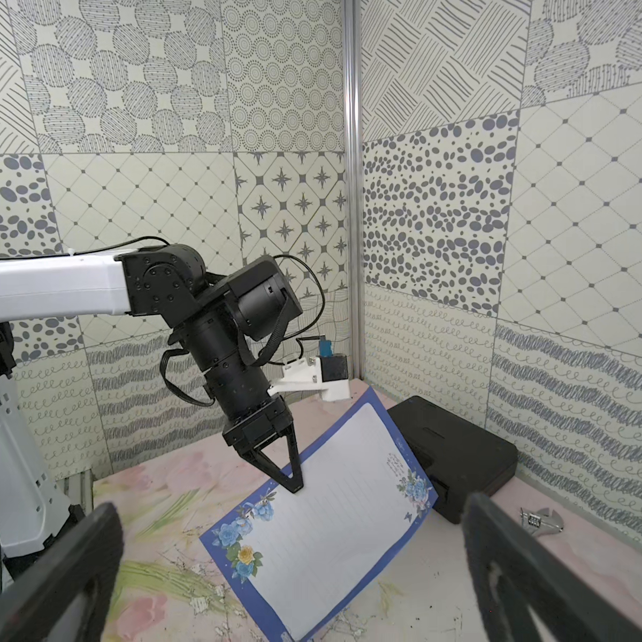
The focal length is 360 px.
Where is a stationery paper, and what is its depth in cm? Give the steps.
Pixel: (300, 549)
Endpoints: (240, 600), (410, 451)
Span in pixels = sqrt((410 - 240)**2 + (600 - 451)**2) = 226 px
Actual span ~ 23.3 cm
Depth = focal length * actual span / span in pixels = 360 * 23.3 / 226 = 37.1 cm
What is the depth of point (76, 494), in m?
0.707
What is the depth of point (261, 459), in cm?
38.0
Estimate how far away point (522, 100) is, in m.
0.573
